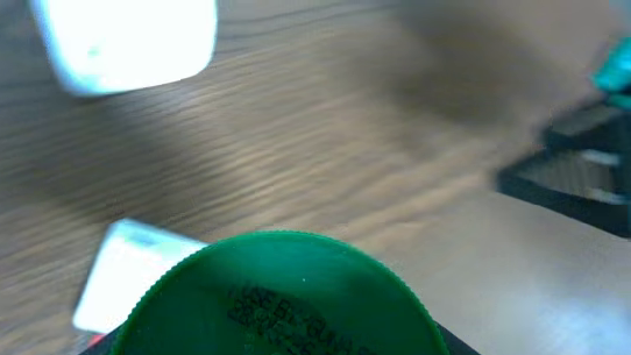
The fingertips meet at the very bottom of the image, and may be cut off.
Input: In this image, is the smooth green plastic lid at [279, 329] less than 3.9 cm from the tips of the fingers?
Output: Yep
